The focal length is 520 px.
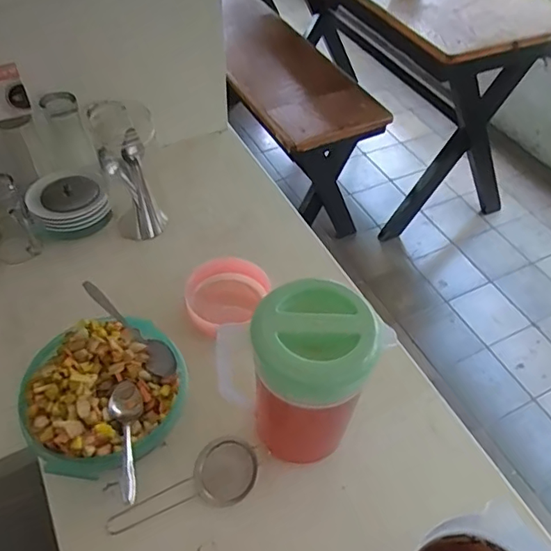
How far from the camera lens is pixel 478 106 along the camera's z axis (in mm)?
1753

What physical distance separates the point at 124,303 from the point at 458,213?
67.32 inches

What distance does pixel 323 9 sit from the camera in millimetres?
2535

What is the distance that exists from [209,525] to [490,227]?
193.8 centimetres

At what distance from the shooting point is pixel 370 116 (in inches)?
69.70

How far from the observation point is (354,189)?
89.73 inches

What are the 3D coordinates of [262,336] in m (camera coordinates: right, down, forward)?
(-0.012, 0.058, 0.490)

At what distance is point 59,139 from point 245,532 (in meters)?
0.716

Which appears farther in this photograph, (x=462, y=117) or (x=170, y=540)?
(x=462, y=117)

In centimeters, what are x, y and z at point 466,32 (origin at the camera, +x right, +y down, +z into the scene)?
(58.3, -74.3, 157.7)

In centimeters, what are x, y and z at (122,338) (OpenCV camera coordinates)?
(-19.7, 8.1, 66.5)

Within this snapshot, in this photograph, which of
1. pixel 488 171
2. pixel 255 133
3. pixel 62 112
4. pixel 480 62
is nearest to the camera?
pixel 62 112

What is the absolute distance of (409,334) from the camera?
180.3 cm

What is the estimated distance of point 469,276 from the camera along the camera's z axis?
78.29 inches

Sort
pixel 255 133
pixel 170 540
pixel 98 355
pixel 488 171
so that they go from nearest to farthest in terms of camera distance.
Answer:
1. pixel 170 540
2. pixel 98 355
3. pixel 488 171
4. pixel 255 133

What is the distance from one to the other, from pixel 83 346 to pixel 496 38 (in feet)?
4.835

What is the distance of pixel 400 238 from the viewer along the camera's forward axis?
2068 millimetres

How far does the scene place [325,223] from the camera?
6.565 ft

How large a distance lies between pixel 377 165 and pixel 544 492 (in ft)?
5.028

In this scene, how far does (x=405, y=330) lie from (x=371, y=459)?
1205 millimetres

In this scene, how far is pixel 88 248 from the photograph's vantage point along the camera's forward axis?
86.5cm

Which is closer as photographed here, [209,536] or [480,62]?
[209,536]

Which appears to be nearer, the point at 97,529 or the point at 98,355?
the point at 97,529
